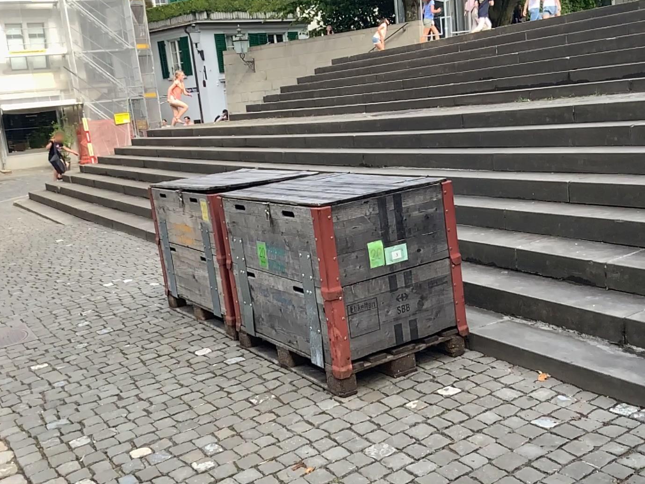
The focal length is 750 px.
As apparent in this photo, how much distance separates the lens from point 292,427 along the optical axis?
129 inches

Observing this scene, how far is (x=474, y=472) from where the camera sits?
107 inches

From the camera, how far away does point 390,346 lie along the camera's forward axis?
3.71 meters

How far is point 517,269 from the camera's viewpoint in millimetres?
4483

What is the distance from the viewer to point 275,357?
422cm

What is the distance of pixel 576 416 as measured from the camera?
302 centimetres

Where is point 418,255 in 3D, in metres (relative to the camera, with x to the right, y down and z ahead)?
(0.48, 0.07, 3.71)

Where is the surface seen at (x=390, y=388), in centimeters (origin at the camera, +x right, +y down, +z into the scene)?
(33, 70, 357)

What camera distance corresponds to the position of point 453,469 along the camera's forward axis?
2.76m

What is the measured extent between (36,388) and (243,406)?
1.33m

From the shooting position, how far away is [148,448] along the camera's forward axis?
3262 mm

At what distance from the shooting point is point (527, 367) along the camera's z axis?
3582mm

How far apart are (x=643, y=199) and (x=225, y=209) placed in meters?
2.42

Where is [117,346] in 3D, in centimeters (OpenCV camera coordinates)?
(-129, 66, 475)

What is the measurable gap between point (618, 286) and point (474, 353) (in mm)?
804
